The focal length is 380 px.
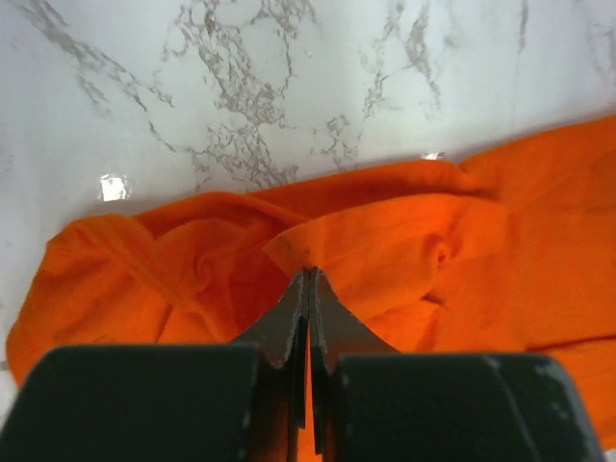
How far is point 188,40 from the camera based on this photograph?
6.83 inches

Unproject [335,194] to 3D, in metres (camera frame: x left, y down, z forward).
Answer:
(-0.012, -0.020, 0.206)

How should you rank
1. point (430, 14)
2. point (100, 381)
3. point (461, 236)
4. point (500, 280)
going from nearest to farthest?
point (100, 381), point (430, 14), point (461, 236), point (500, 280)

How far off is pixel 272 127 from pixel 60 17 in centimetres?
10.0

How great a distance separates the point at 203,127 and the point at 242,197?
40mm

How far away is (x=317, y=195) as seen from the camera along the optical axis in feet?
0.667

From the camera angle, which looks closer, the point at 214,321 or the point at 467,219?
the point at 214,321

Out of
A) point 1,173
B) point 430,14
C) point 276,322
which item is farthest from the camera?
point 430,14

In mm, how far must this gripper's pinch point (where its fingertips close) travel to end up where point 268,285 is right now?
48

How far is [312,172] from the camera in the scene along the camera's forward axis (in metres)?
0.206

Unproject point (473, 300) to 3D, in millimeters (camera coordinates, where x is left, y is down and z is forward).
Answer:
(-109, 47, 257)

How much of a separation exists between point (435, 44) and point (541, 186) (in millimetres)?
114

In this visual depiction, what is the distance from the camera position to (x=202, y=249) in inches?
6.85

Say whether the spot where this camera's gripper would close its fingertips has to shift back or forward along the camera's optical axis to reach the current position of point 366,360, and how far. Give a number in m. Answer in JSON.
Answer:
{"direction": "back", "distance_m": 0.116}

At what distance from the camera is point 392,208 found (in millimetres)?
200

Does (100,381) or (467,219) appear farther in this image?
(467,219)

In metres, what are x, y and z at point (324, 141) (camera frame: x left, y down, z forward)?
(-0.006, -0.049, 0.205)

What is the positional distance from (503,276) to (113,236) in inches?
9.45

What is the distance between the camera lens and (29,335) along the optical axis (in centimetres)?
16.7

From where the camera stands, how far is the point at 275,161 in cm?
19.9

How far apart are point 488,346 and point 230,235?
20.6 cm

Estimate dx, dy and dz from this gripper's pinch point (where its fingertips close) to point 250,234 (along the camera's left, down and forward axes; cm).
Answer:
(2.9, -1.8, 3.5)

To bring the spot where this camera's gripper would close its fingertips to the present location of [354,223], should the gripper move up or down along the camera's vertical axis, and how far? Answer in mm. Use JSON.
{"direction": "up", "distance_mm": 23}

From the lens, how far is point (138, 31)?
0.547ft

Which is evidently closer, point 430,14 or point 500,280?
point 430,14

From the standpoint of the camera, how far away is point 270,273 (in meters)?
0.192
